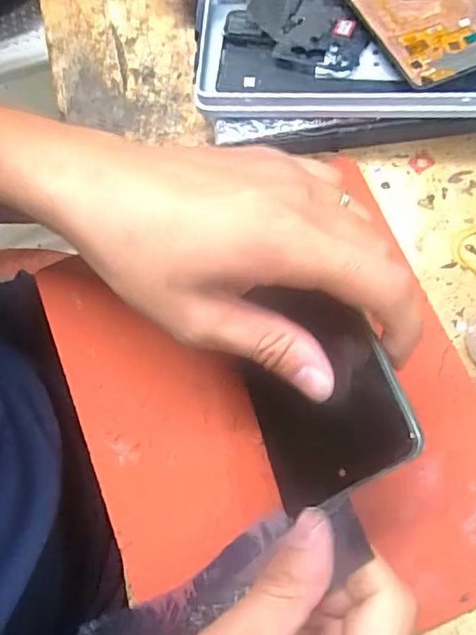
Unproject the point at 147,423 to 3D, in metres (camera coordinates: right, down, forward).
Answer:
(-0.048, 0.058, 0.294)

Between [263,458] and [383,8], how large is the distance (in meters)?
0.269

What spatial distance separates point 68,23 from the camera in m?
0.387

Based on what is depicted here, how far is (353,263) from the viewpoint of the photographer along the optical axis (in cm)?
19.6

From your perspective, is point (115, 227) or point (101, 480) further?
point (101, 480)

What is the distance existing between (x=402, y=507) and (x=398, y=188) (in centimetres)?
18.9

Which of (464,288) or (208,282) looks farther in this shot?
(464,288)

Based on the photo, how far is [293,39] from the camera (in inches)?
12.96

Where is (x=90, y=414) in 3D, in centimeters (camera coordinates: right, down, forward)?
(-7.9, 5.4, 29.7)

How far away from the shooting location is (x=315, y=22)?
0.334 m

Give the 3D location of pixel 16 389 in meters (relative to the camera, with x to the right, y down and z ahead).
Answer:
(-0.146, 0.049, 0.367)

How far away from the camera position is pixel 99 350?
309 mm

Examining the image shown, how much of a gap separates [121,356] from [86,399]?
3.0 cm

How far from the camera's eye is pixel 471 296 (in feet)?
0.997

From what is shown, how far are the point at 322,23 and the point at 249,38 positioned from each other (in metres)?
0.046

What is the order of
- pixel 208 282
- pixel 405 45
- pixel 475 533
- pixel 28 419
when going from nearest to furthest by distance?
pixel 208 282 < pixel 475 533 < pixel 405 45 < pixel 28 419

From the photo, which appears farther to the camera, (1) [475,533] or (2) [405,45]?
(2) [405,45]

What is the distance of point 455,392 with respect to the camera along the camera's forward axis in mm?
286

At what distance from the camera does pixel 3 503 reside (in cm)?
31.1

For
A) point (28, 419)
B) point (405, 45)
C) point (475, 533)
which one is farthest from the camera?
point (28, 419)

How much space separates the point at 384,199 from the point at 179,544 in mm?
232

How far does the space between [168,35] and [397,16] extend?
15.5 cm

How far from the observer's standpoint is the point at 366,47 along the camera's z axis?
324 millimetres
